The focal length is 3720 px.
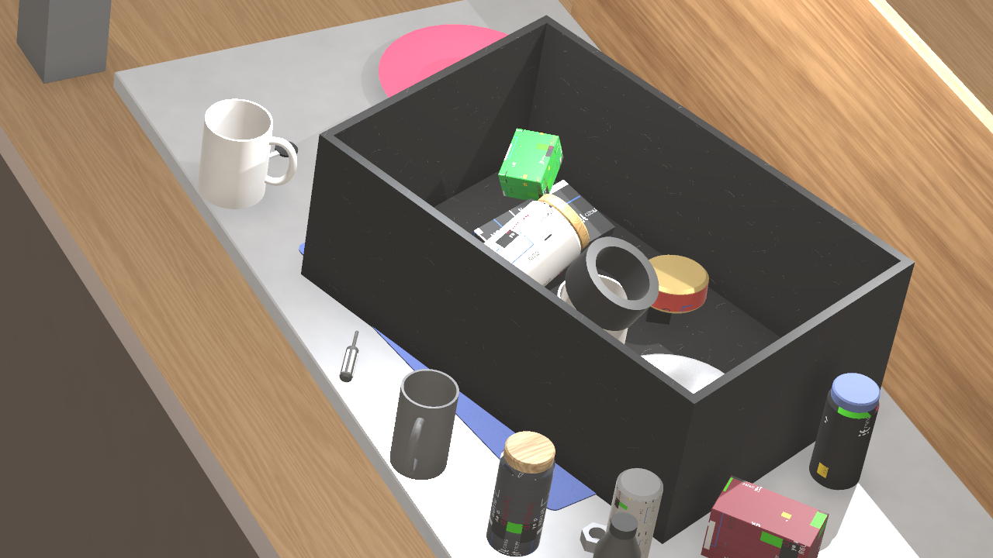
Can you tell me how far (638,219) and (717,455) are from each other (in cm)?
50.9

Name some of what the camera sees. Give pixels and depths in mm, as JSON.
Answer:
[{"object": "can", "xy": [679, 284], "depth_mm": 4526}]

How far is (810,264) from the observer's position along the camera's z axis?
14.737 ft

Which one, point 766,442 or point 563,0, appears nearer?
point 766,442

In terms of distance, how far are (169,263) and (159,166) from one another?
23.9 centimetres

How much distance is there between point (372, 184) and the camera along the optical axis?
14.377ft

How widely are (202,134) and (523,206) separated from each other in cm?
40.8

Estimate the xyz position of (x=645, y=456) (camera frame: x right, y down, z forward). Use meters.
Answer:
(0.169, 0.202, 4.235)

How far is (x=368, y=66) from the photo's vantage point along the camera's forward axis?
4.895m

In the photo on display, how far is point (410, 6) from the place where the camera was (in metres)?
6.326

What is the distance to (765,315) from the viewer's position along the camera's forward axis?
458.6cm

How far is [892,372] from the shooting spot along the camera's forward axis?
4.629 metres

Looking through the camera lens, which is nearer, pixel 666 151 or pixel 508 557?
pixel 508 557

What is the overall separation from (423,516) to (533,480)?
0.175 m

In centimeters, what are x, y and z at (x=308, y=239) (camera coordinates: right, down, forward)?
(-22.9, -4.9, 451.6)

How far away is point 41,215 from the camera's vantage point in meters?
4.167

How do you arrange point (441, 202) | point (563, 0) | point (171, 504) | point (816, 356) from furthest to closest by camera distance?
1. point (563, 0)
2. point (441, 202)
3. point (816, 356)
4. point (171, 504)

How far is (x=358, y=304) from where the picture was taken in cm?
449.8
